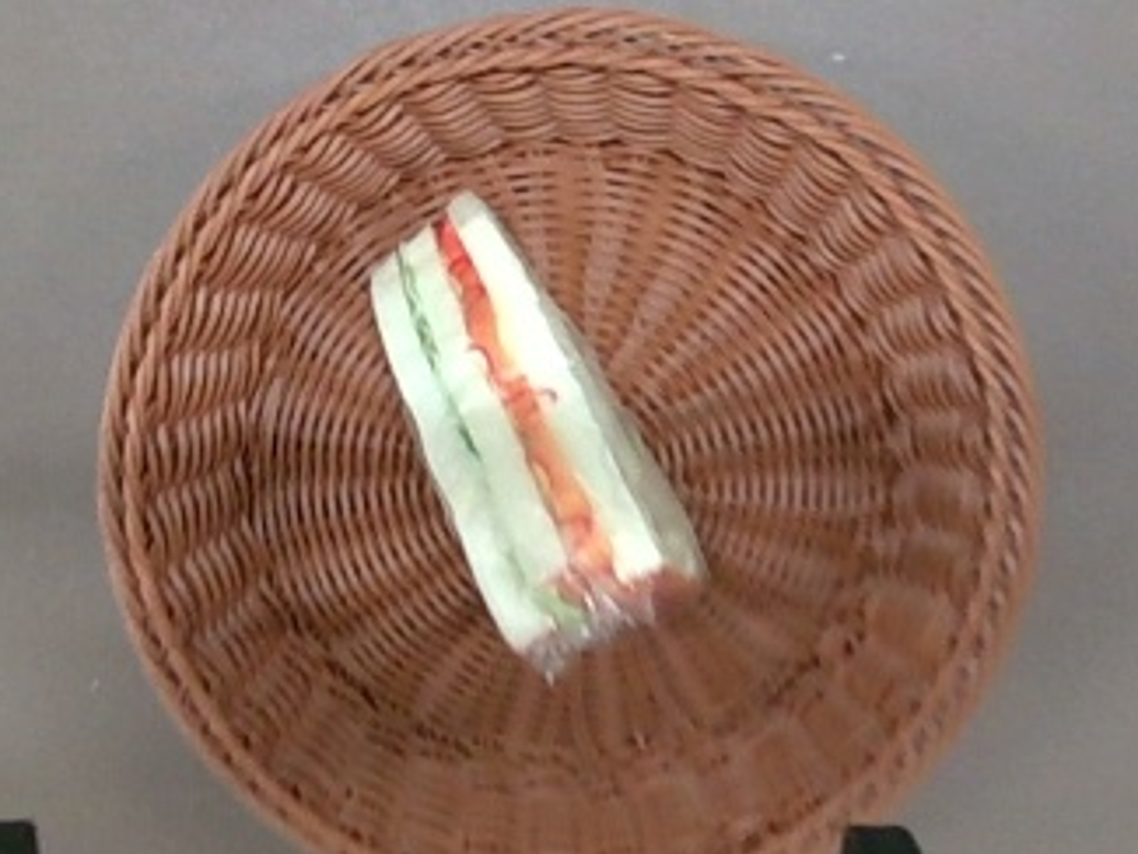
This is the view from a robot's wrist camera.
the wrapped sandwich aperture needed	5.5 centimeters.
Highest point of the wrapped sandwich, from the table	13.1 centimeters.
